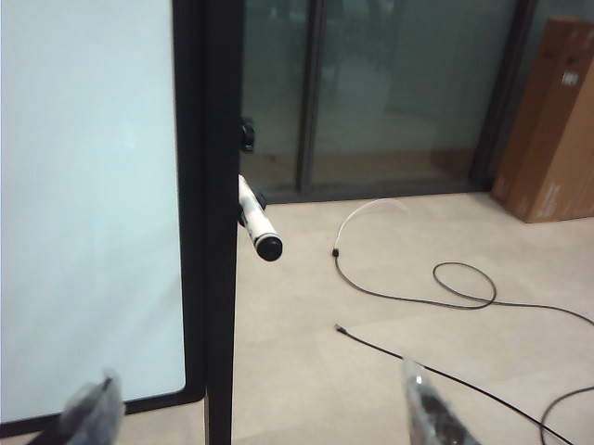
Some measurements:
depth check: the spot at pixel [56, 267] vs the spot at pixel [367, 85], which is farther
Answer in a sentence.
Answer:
Measured from the camera, the farther of the spot at pixel [56, 267] and the spot at pixel [367, 85] is the spot at pixel [367, 85].
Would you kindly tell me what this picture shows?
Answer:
It shows an indoor area with a dark-framed white panel on the left, cables on a pale floor, and a cardboard box beside glass panels in the background.
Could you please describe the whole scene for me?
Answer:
A white panel with a dark frame stands on the left, with a white tube with a black end sticking out from behind a dark upright post. Cables lie loosely across a pale floor, and a tall brown cardboard box stands at the right by dark-framed glass panels. Two blurry gripper fingers show at the bottom edge of the view.
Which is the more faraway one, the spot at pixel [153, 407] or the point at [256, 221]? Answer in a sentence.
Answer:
Comparing the spot at pixel [153, 407] with the point at [256, 221], the object at greater depth is the spot at pixel [153, 407].
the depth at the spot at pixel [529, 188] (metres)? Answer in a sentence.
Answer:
The depth at the spot at pixel [529, 188] is 2.158 meters.
